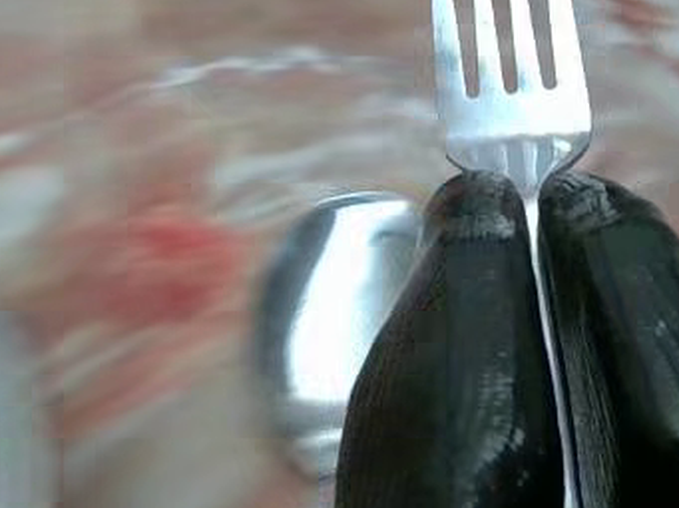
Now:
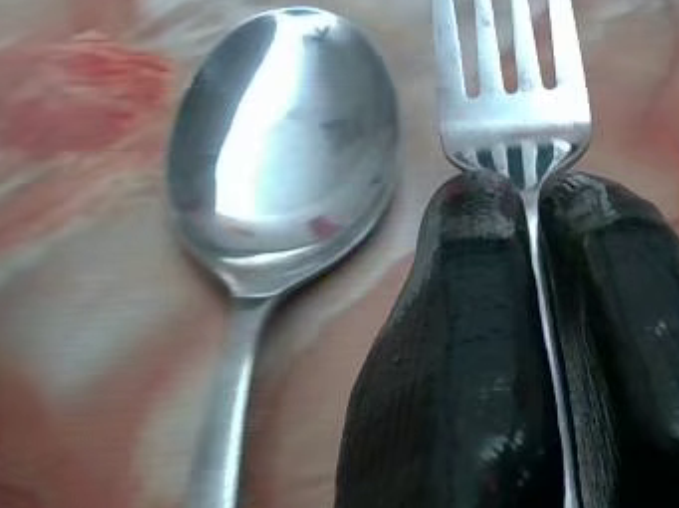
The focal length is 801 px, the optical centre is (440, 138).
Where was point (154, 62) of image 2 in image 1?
[226, 236]
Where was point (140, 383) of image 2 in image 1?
out of view
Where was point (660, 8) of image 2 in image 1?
[676, 182]
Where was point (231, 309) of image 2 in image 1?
[311, 480]
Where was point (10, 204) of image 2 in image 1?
[108, 376]
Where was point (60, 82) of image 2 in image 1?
[145, 256]
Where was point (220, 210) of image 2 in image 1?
[303, 390]
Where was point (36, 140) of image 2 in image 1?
[127, 313]
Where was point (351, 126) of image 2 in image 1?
hidden
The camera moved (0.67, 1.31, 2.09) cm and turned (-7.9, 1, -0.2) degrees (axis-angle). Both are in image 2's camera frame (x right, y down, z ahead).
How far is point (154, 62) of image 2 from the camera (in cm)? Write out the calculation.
Same point in image 1: (226, 236)
Lens distortion: small
Without the rotation = (226, 236) rotated by (7.9, -1, 0.2) degrees = (212, 125)
Disparity in y = 125 - 62 = 63 px
Pixels from centre = 125 - 138 = -13 px
Depth = (focal length × move down - pixels from centre × move ahead) / disparity = (801 × 1.31 - (-13) × 2.09) / 63 = (1049.31 - (-27.17)) / 63 = 1076.48 / 63 = 17.1 cm
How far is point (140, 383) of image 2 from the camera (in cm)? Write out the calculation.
Same point in image 1: out of view, so can't triangulate
Depth by eye ≈ 11.1 cm
